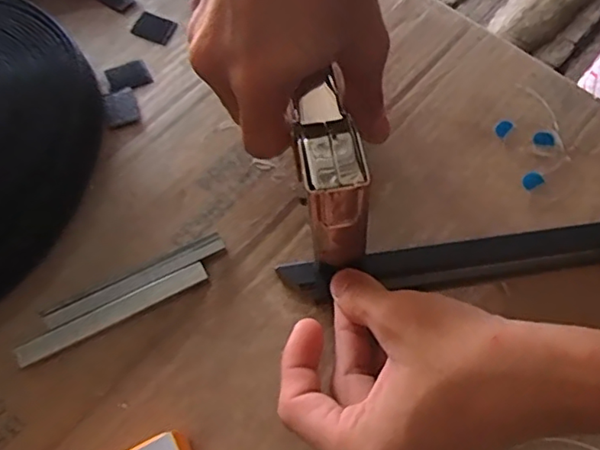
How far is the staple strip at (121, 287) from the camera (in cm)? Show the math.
Edge pixels: (44, 322), (222, 239)
True size ≈ 9.6 cm
Apparent size = √((222 - 44)² + (322 - 239)²) = 196 px
Focal length ≈ 560 px
Depth = focal length × true size / apparent size = 560 × 9.6 / 196 = 27.4 cm
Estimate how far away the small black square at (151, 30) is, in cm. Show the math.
Edge pixels: (136, 21), (172, 35)
True size ≈ 2.4 cm
Apparent size = √((172 - 136)² + (35 - 21)²) = 39 px
Depth = focal length × true size / apparent size = 560 × 2.4 / 39 = 34.5 cm
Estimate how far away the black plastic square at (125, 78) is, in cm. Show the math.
Edge pixels: (108, 83), (148, 70)
True size ≈ 2.4 cm
Apparent size = √((148 - 108)² + (83 - 70)²) = 42 px
Depth = focal length × true size / apparent size = 560 × 2.4 / 42 = 32.0 cm
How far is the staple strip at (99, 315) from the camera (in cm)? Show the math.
Edge pixels: (17, 360), (204, 269)
True size ≈ 9.9 cm
Apparent size = √((204 - 17)² + (360 - 269)²) = 208 px
Depth = focal length × true size / apparent size = 560 × 9.9 / 208 = 26.7 cm
